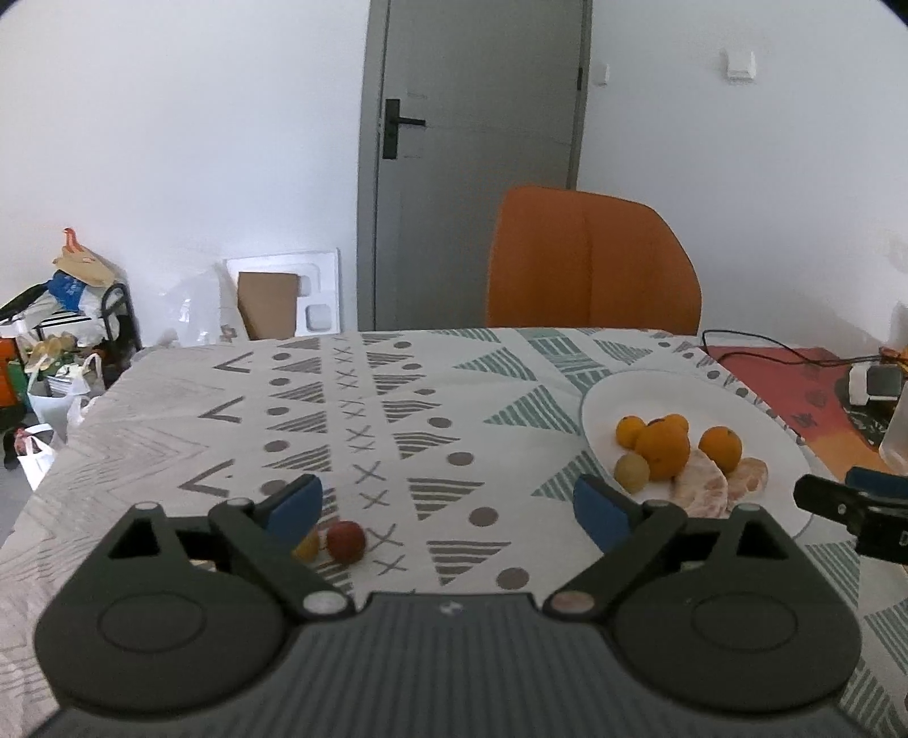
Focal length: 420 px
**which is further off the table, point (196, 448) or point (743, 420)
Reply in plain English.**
Of point (196, 448) and point (743, 420), point (743, 420) is higher.

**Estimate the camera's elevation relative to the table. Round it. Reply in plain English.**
The lens's height over the table is 20 cm.

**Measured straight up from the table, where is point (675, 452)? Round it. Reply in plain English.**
Point (675, 452) is 3 cm above the table.

